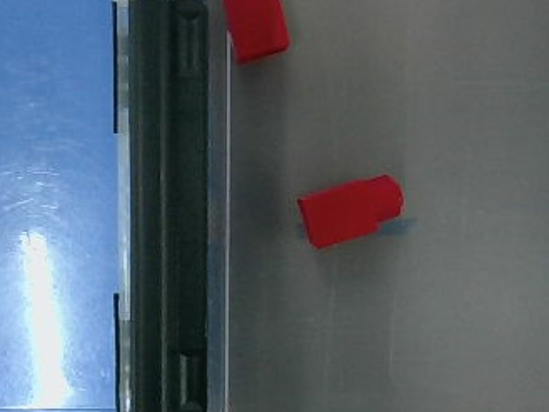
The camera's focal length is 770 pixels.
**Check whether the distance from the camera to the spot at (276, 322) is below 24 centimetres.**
no

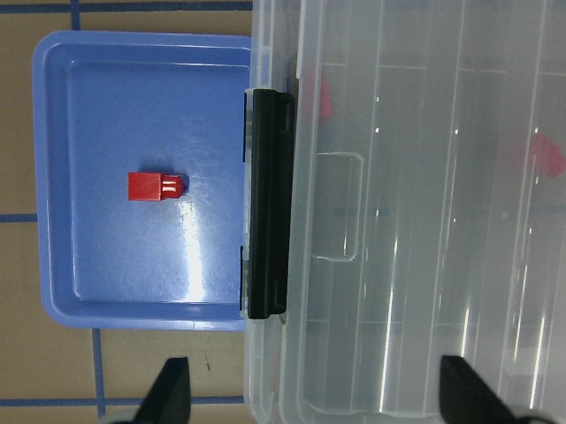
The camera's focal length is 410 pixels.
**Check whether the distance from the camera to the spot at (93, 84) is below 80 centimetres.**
yes

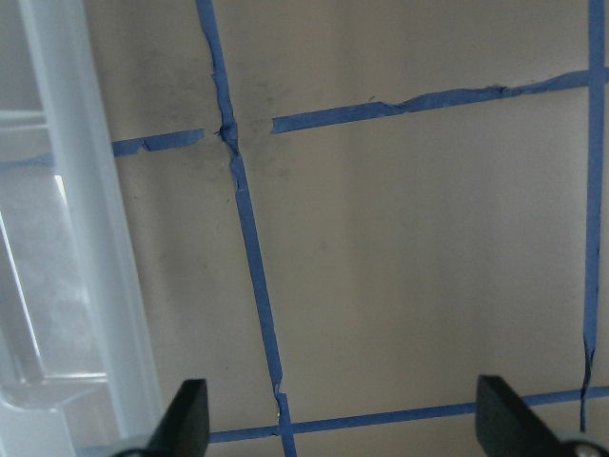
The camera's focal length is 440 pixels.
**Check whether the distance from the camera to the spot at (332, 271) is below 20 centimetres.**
no

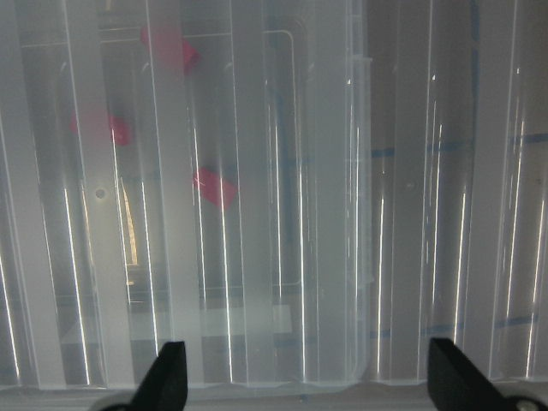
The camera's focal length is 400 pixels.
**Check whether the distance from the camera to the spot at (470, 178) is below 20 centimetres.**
no

